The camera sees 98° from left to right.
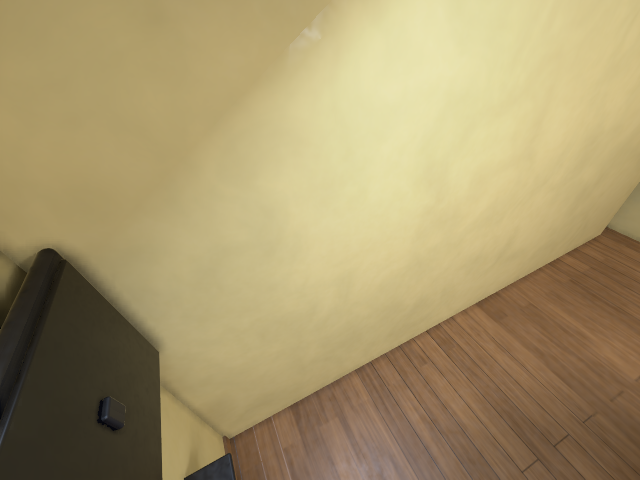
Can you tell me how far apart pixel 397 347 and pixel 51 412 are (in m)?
2.175

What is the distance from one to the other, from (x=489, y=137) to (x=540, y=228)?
4.442 ft

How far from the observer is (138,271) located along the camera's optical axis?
924mm

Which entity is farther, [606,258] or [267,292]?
[606,258]

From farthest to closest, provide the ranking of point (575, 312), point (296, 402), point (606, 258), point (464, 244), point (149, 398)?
point (606, 258)
point (575, 312)
point (296, 402)
point (464, 244)
point (149, 398)

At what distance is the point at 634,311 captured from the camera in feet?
7.617

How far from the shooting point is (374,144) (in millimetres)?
1045

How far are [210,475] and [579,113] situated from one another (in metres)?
2.550

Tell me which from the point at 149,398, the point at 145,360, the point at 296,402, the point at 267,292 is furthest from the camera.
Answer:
the point at 296,402

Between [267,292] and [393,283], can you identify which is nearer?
[267,292]

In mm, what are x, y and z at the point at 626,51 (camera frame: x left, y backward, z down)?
(-1529, -1386, -940)

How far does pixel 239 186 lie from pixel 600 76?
1878 millimetres

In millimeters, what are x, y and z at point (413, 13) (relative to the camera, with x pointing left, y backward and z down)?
(-281, -835, -680)

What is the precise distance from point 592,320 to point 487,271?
3.301 ft

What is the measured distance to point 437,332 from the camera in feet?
7.741

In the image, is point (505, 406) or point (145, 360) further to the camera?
point (505, 406)

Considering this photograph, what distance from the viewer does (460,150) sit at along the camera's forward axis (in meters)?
1.271

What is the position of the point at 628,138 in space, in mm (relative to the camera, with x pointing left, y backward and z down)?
(-2175, -1959, -715)

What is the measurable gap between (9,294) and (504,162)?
2.001 m

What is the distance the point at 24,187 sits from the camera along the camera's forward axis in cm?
67.2

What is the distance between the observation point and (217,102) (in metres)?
0.746

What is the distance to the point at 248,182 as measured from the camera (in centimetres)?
91.4

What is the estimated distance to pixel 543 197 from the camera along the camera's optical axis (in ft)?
6.261
